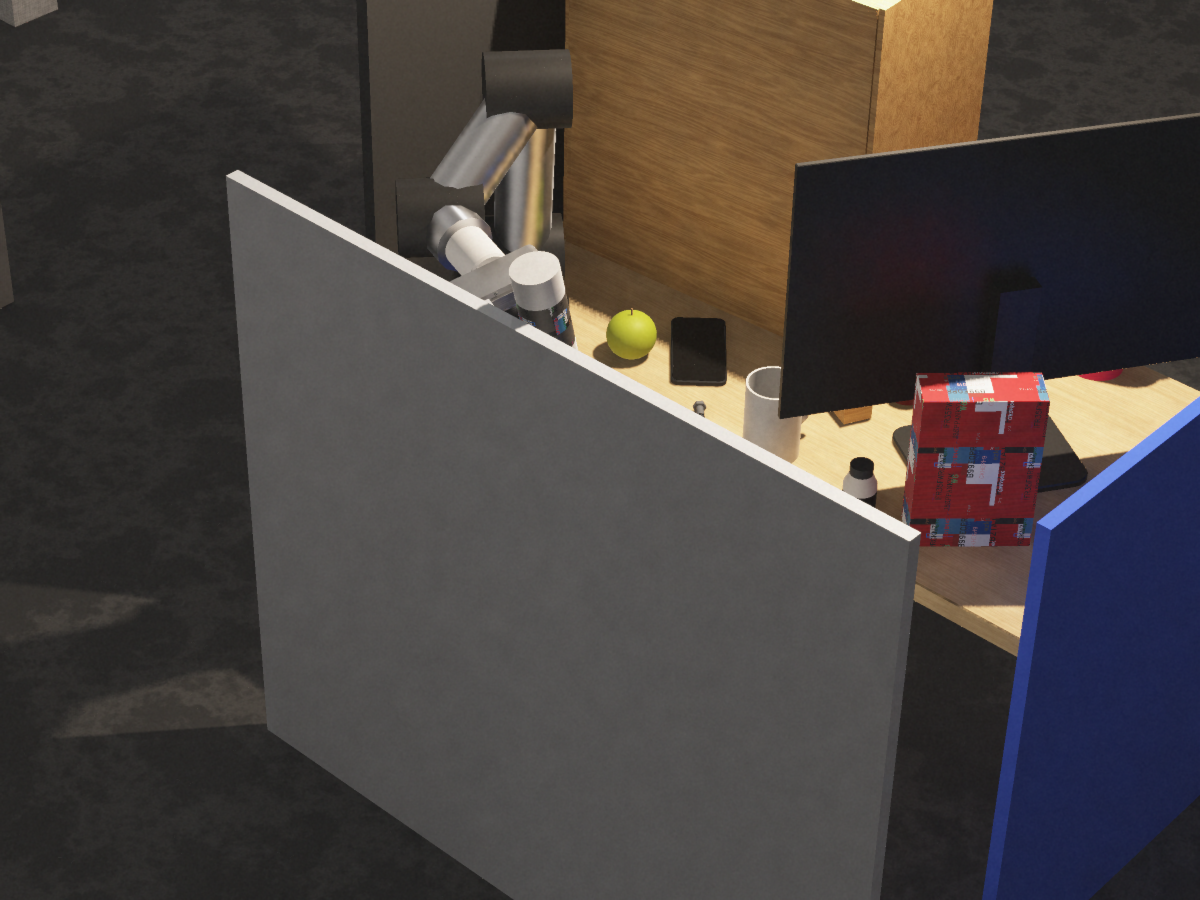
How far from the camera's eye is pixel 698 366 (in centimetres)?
363.2

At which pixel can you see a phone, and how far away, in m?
[698,351], 3.661 m

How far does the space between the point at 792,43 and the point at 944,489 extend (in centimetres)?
61.8

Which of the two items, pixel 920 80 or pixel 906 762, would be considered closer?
pixel 920 80

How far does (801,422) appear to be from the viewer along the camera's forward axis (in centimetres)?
350.1

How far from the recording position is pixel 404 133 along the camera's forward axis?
144.52 inches

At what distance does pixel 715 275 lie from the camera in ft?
12.252

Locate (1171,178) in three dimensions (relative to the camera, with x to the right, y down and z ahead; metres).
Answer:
(0.700, -0.332, 3.293)

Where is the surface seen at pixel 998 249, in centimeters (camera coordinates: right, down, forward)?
(48.7, -24.5, 328.5)

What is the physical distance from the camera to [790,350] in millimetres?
3291

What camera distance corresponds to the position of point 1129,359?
344.7cm

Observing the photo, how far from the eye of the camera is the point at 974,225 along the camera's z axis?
325.4 cm

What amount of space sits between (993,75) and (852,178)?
2.514 metres

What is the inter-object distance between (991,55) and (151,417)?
2075 mm

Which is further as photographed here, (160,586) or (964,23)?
(160,586)

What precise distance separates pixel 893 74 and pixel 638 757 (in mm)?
921

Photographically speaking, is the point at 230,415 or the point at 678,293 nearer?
the point at 678,293

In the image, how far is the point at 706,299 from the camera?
3768 mm
